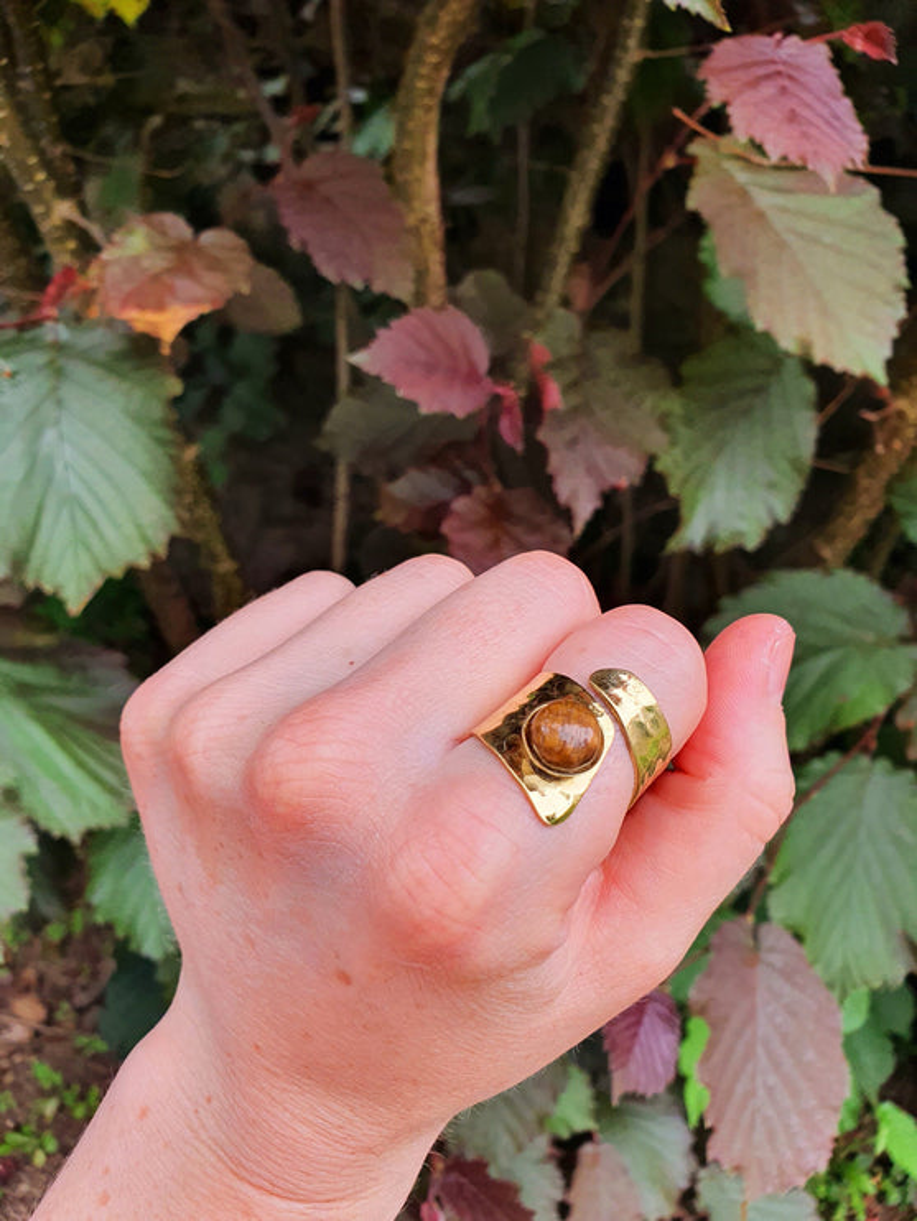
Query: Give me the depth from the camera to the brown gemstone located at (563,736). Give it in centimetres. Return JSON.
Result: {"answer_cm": 18.2}
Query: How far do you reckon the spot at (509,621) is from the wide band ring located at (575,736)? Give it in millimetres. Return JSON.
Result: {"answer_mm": 27}
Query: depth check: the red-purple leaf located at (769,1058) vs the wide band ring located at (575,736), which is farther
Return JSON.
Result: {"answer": "red-purple leaf"}
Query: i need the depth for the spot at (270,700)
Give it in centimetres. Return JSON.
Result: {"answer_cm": 20.4}
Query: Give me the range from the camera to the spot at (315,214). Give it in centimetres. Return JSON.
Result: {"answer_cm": 29.0}
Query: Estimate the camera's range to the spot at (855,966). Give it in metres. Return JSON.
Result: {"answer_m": 0.335}
